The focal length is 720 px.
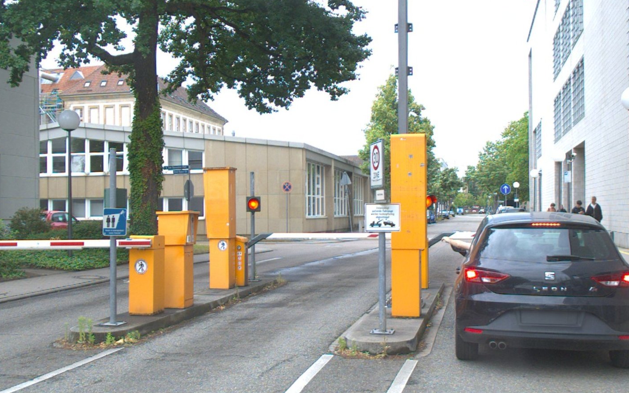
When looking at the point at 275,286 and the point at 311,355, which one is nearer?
the point at 311,355

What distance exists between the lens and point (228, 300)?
1155 centimetres

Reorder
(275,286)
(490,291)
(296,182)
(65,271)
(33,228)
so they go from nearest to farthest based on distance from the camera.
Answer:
(490,291) → (275,286) → (65,271) → (33,228) → (296,182)

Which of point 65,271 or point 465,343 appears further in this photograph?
point 65,271

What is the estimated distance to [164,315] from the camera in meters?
9.57

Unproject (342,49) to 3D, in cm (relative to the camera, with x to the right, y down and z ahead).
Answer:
(85, -424, 2180)

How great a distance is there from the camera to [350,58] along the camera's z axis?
2276 centimetres

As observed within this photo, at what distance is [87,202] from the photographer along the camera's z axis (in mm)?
41953

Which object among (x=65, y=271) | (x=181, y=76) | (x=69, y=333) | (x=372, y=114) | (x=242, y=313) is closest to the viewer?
(x=69, y=333)

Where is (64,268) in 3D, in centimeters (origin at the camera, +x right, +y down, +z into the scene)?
(-621, 170, 1777)

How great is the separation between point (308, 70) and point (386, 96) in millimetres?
29426

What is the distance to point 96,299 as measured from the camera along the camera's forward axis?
42.2 feet

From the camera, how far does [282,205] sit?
128ft

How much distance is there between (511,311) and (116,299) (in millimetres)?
8262

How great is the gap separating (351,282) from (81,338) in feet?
23.9

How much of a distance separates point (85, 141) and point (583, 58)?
27.8 meters

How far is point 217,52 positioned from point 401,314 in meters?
22.1

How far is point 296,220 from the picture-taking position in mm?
38960

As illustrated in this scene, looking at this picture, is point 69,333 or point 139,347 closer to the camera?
point 139,347

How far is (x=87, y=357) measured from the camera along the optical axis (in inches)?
294

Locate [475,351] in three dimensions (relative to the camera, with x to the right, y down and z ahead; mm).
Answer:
(1569, 1435, 6956)

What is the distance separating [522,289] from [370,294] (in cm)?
600

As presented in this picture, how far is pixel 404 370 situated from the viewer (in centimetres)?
657
